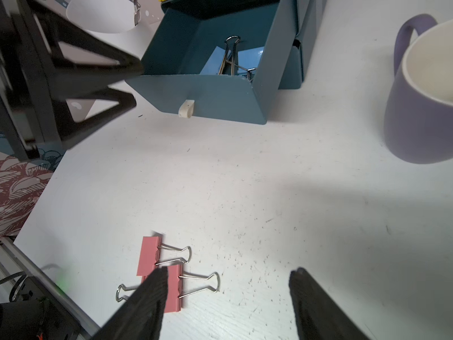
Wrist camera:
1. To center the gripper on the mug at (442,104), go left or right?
right
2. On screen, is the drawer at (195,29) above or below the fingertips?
above
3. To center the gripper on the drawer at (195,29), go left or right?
left
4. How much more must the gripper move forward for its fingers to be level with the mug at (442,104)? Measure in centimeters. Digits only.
7.4
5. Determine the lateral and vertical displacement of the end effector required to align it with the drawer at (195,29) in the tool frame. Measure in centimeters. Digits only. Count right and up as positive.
[-5.6, 14.0]
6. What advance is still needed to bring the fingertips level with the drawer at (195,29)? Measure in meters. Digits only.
0.320
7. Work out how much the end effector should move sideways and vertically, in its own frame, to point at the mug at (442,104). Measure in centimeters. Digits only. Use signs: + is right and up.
[14.8, 6.6]
